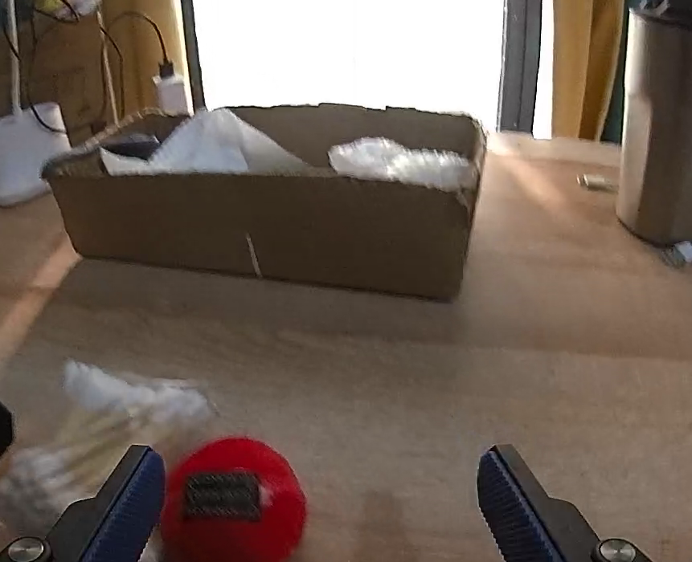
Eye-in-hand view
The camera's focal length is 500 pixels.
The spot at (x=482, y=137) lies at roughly 27.1 cm from the camera.
